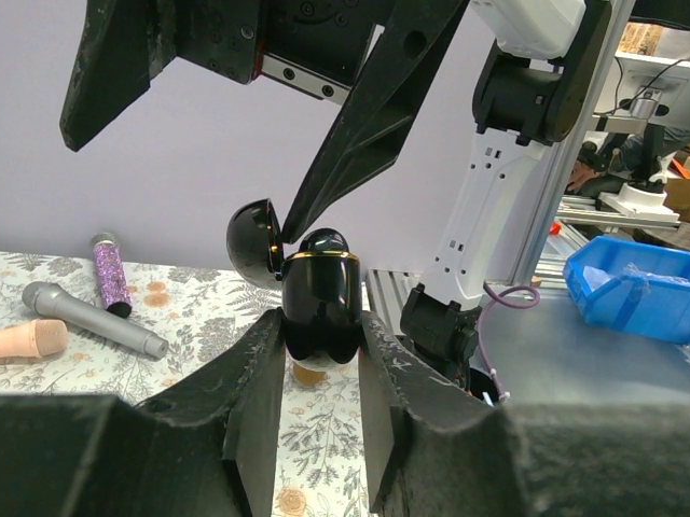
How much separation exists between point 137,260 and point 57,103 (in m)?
0.29

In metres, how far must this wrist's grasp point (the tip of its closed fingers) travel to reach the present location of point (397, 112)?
0.09

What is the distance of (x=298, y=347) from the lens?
123mm

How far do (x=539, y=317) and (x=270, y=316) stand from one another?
2.562 feet

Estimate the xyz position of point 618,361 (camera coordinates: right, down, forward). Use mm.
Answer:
(426, 161, 734)

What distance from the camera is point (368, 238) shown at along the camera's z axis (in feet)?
2.87

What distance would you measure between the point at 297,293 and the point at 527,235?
2.713ft

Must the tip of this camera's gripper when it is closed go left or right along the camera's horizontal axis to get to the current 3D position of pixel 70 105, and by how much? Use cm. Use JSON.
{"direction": "left", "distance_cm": 9.1}

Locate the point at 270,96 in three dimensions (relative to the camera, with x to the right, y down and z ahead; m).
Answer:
(-0.121, -0.260, 0.739)

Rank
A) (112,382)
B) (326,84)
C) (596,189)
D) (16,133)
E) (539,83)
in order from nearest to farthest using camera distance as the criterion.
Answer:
1. (326,84)
2. (539,83)
3. (112,382)
4. (16,133)
5. (596,189)

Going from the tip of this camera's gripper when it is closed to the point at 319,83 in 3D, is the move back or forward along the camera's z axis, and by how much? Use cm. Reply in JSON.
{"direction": "forward", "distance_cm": 6.4}

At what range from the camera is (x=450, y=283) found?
0.52m

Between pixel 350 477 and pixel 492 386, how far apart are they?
0.25 meters

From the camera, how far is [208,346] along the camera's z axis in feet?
2.10

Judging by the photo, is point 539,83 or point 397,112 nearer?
point 397,112

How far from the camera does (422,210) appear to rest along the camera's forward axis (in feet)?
2.80

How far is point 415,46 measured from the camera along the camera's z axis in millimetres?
159

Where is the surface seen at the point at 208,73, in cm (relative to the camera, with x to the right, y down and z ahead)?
(-21.3, -28.8, 71.5)

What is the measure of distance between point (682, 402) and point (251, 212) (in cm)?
76.9

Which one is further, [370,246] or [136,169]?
[370,246]

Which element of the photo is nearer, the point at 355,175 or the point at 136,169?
the point at 355,175

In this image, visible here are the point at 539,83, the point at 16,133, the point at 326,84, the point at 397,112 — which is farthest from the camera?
the point at 16,133

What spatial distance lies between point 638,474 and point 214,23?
219 mm

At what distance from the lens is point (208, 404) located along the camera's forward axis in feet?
0.24

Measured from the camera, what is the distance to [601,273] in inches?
34.97

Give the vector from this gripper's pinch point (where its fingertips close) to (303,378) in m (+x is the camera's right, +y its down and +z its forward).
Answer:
(-0.046, 0.134, 0.445)

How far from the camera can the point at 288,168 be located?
79.7 cm
